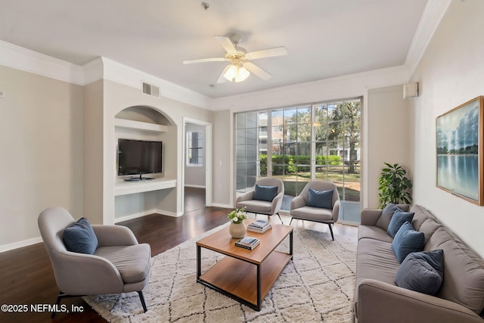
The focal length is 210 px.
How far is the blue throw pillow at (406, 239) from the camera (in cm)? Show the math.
Edges: (392, 250), (423, 232)
Physical size: about 31.2 cm
Size in the image = sqrt((423 - 392)^2 + (250 - 232)^2) = 36 px
Distance from the camera = focal length * physical size / size in the image = 210 * 31.2 / 36 = 182.0 cm
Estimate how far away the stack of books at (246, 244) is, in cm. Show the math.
Edges: (236, 241), (258, 245)
Physical size: about 23.3 cm
Size in the image = sqrt((258 - 236)^2 + (245 - 241)^2) = 22 px
Distance from the camera = focal length * physical size / size in the image = 210 * 23.3 / 22 = 222.4 cm
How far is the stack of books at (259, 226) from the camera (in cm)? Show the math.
Edges: (248, 224), (270, 228)
Physical size: about 27.6 cm
Size in the image = sqrt((270 - 248)^2 + (228 - 224)^2) = 22 px
Distance from the camera = focal length * physical size / size in the image = 210 * 27.6 / 22 = 263.5 cm
